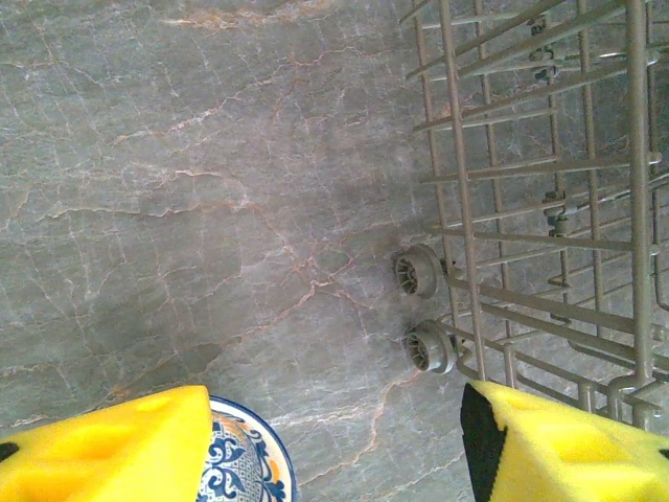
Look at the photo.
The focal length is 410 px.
(1) Would the gripper still be short of the blue-and-yellow patterned bowl seen at (x=247, y=468) after advancing 14 cm in the direction it points?
(a) No
(b) Yes
Solution: a
(2) Which way, and how far, should the hand shift sideways to be centered on the blue-and-yellow patterned bowl seen at (x=247, y=468)?
(a) right 4.9 cm
(b) left 4.9 cm
Solution: b
(3) Tool frame: the blue-and-yellow patterned bowl seen at (x=247, y=468)'s up/down offset from the tool axis?
(a) down 13.7 cm
(b) up 13.7 cm
Solution: a
